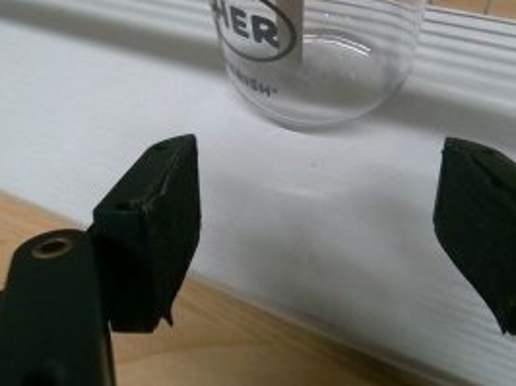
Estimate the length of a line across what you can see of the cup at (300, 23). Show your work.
Actual size ~ 6.3 cm
Opposite edges: (216, 23), (419, 23)
Size in pixels = 419 - 216 = 203 px
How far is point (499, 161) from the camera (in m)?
0.086
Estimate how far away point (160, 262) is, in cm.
7.5
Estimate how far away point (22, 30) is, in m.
0.211
